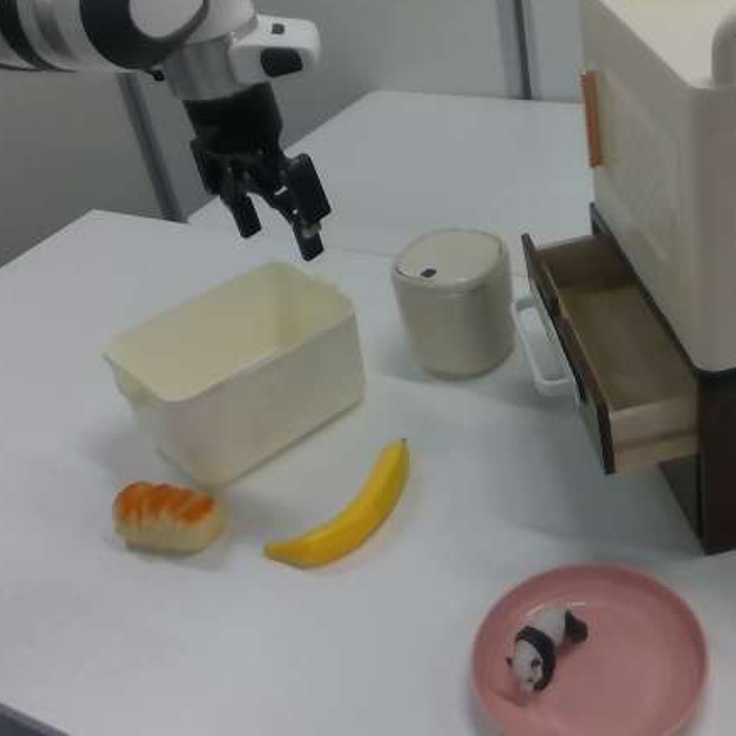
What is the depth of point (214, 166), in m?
0.962
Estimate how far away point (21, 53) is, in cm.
76.0
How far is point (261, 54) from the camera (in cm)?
83.1
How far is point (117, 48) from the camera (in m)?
0.725
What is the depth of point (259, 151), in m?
0.884
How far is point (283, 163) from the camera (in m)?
0.881
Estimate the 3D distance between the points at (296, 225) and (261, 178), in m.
0.051
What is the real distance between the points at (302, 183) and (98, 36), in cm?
22.1
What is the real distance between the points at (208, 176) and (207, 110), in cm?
12.3
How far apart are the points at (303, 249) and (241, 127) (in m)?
0.125
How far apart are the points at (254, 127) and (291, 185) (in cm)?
5.7
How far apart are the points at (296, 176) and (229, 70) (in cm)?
10.3
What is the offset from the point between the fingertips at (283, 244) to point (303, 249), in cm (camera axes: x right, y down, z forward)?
2.7, 0.8, -4.3
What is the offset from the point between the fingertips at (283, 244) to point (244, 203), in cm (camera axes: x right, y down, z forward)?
-3.9, -3.9, 0.7
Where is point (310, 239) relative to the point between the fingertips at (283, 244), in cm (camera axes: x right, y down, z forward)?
3.4, 0.0, -5.0
